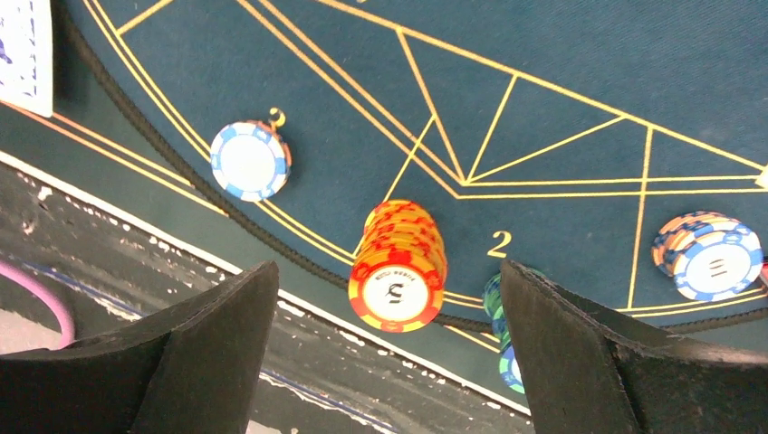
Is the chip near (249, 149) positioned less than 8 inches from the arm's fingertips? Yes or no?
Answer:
yes
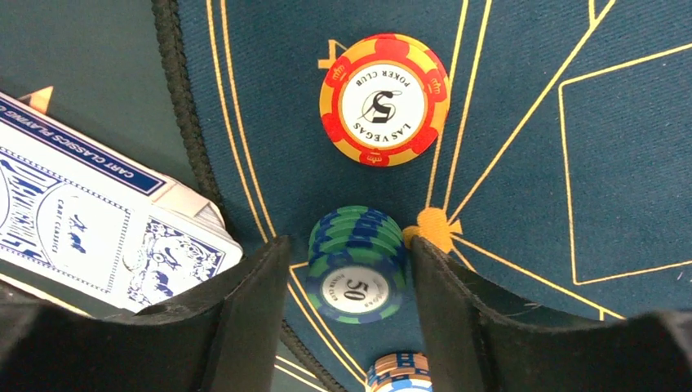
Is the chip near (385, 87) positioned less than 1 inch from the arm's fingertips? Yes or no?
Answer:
no
